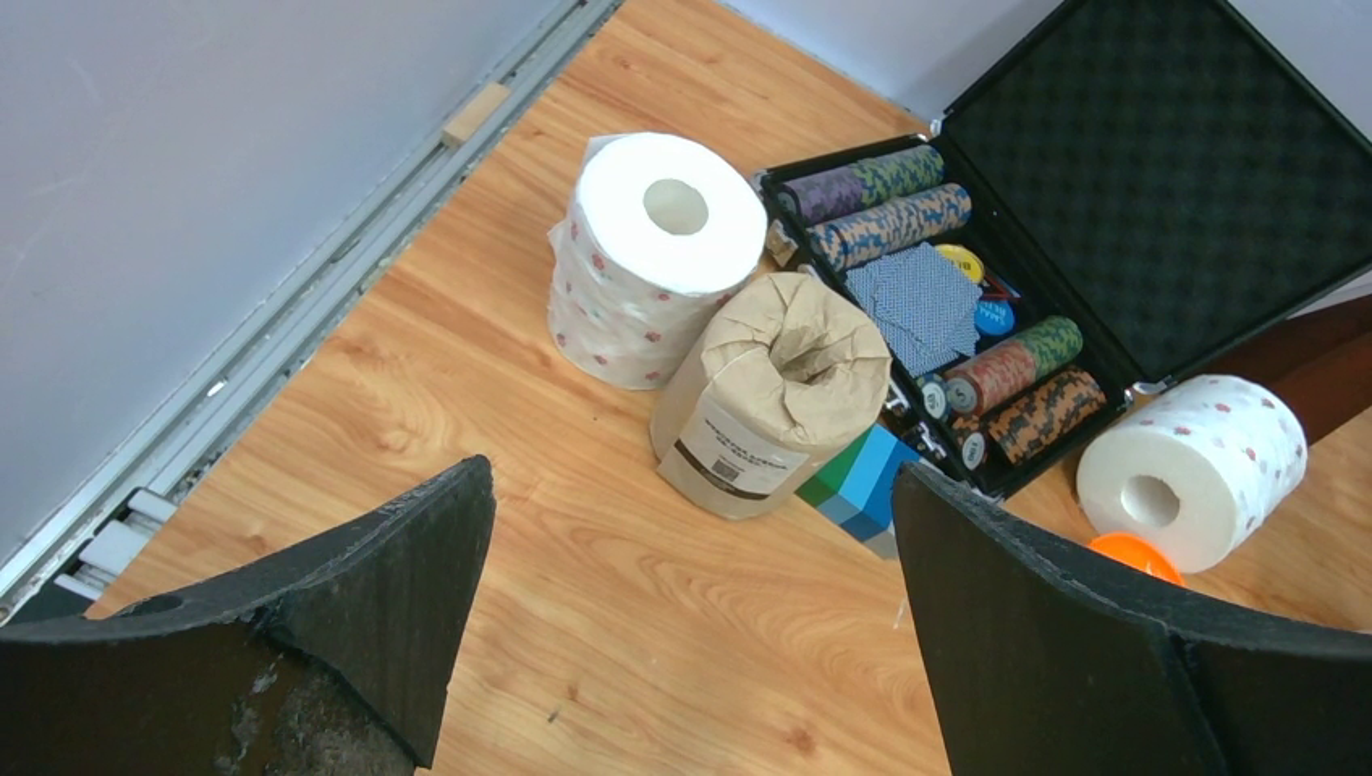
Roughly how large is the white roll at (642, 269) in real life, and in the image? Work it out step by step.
Actual size ≈ 15.2 cm
Edge pixels: (594, 375), (701, 145)
Size in pixels = √((701 - 594)² + (375 - 145)²) = 254 px
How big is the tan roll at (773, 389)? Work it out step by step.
Actual size ≈ 14.5 cm
Edge pixels: (677, 486), (855, 308)
Size in pixels = √((855 - 677)² + (486 - 308)²) = 252 px
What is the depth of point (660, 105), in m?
0.587
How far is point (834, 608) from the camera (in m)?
0.429
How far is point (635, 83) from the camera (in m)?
0.589
